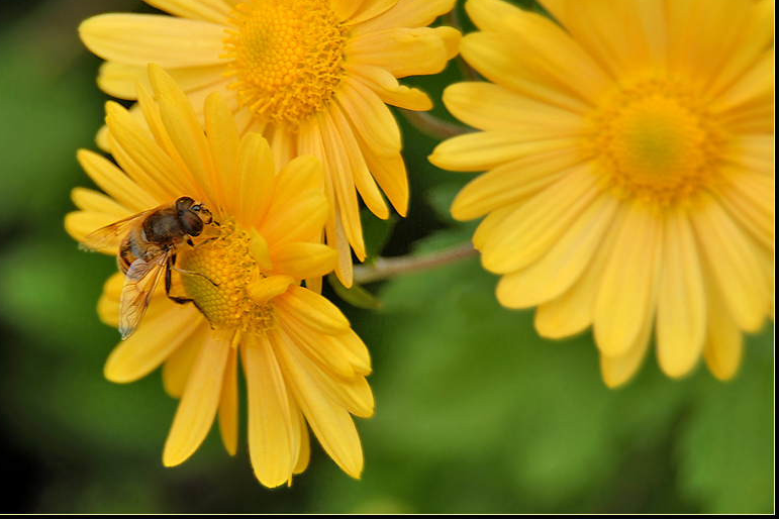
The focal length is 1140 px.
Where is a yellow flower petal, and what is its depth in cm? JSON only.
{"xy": [679, 301], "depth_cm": 10.5}
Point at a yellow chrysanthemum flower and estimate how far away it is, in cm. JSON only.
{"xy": [624, 143], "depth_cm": 10.8}
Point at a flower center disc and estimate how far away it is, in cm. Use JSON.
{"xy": [284, 49], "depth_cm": 11.5}
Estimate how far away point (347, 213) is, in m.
0.108
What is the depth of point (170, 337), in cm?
12.2
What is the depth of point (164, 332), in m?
0.122
